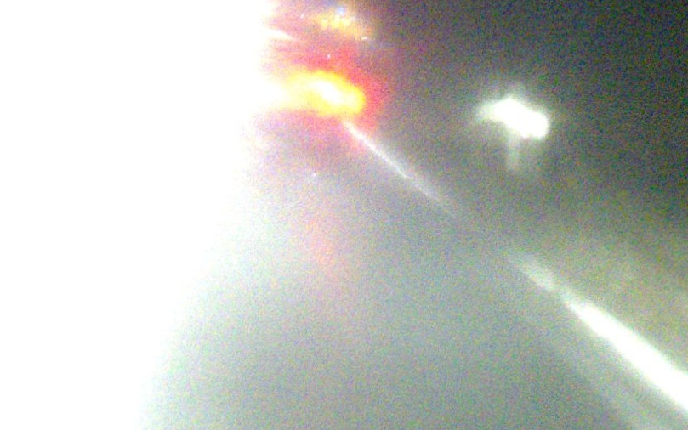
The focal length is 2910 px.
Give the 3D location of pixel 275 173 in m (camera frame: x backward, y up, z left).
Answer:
(-28.75, 0.41, 0.67)

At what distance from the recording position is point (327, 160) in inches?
1126

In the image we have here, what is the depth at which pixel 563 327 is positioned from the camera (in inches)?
585

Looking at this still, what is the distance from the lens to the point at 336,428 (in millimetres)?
10903

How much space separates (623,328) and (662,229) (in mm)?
3214

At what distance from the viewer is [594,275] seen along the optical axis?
16794 mm

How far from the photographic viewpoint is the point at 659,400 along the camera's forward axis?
40.0 ft

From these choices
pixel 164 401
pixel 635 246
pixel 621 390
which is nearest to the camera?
pixel 164 401

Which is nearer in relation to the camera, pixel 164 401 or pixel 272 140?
pixel 164 401

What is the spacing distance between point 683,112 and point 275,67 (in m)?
13.5

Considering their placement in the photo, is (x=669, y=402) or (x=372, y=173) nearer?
(x=669, y=402)

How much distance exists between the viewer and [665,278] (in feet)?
49.2

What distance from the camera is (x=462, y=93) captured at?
89.0 ft

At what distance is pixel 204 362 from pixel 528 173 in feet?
47.3

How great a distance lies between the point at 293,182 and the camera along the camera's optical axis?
29.1 metres

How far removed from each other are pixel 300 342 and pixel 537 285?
371 cm

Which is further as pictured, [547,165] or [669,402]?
[547,165]

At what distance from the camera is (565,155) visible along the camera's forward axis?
2707 centimetres

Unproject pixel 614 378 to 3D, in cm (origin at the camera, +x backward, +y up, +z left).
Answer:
(-1295, -72, -120)

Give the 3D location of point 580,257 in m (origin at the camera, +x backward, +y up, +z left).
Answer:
(-17.81, -0.25, -1.44)

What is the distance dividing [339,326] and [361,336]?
924mm

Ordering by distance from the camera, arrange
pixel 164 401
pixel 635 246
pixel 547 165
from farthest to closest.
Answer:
pixel 547 165
pixel 635 246
pixel 164 401

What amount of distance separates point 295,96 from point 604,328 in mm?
13862
